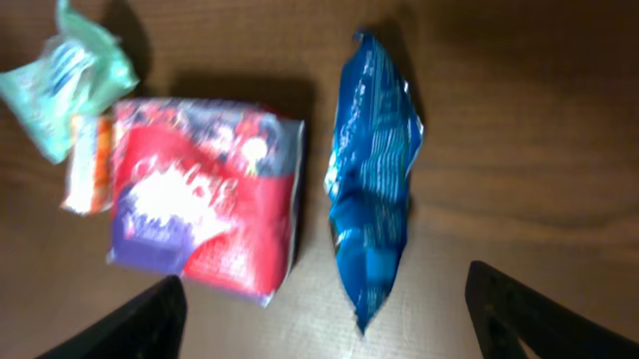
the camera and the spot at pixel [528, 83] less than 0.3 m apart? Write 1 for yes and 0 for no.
1
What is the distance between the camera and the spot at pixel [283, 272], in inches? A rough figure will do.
8
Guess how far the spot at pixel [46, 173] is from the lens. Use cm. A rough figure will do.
31
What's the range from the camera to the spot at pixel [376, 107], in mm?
182
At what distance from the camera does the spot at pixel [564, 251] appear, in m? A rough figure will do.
0.20
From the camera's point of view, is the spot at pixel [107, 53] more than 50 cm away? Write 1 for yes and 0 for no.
0
